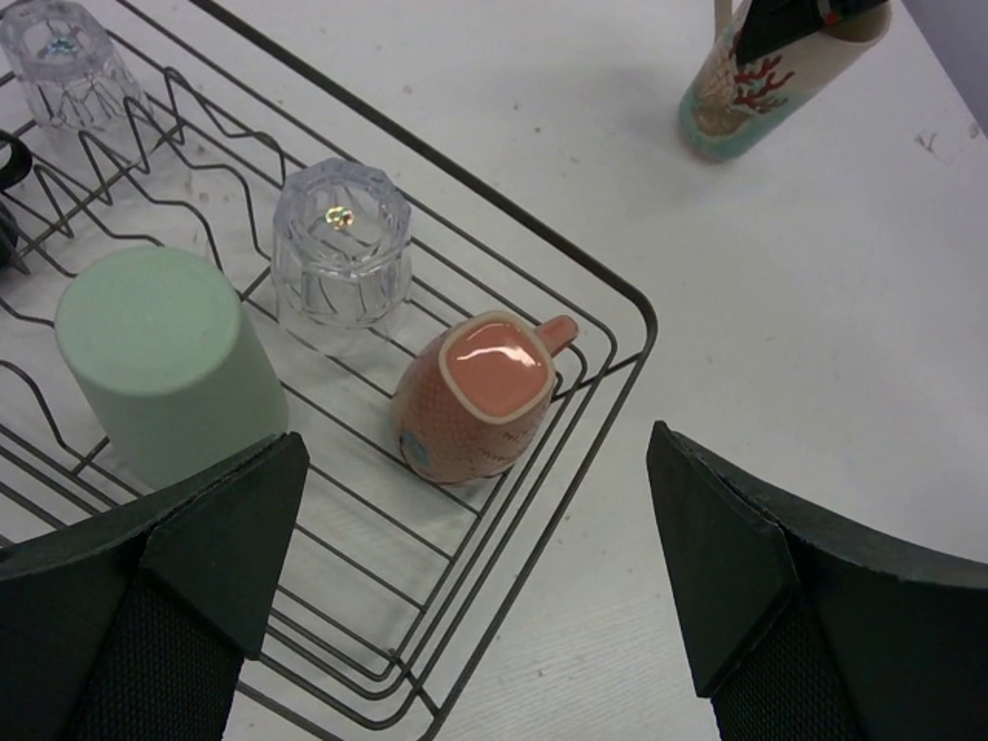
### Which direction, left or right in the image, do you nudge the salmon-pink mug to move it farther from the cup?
right

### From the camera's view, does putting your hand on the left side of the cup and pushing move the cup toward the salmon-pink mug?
yes

